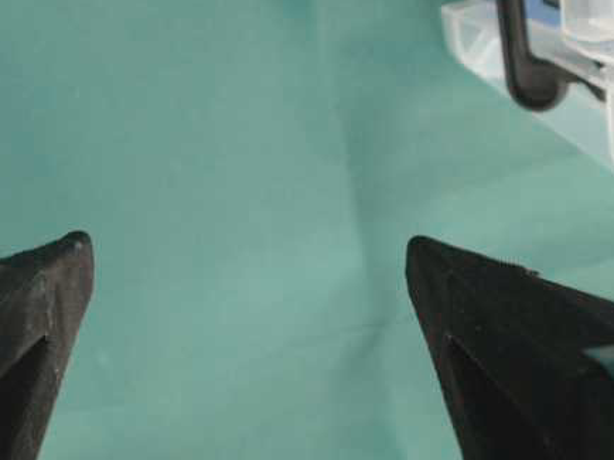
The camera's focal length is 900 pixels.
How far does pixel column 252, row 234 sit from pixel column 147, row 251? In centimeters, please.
About 5.1 cm apart.
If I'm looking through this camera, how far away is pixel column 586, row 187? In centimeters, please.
Maybe 46.8 cm.
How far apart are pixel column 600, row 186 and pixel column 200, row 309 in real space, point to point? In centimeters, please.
Approximately 21.3 cm.
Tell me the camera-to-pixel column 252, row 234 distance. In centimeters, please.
Close to 43.2 cm.
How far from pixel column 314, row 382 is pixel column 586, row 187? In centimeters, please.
I get 17.2 cm.
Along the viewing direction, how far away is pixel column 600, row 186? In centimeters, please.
47.0 cm, roughly.
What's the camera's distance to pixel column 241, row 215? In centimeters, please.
Estimated at 42.7 cm.
